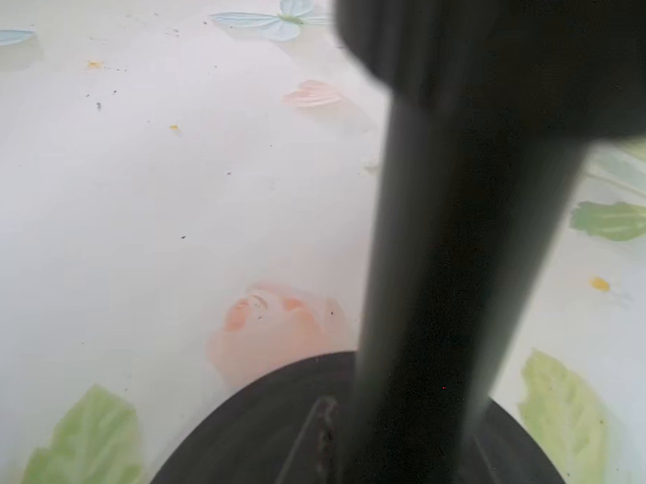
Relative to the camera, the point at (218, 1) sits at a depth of 17.1 inches.
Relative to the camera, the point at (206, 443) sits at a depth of 5.9 inches.
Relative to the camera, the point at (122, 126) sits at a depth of 10.9 inches.
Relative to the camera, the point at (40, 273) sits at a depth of 7.9 inches.
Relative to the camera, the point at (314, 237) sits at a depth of 8.4 inches.
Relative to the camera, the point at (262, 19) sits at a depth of 16.0 inches.
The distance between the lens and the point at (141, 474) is 5.8 inches.
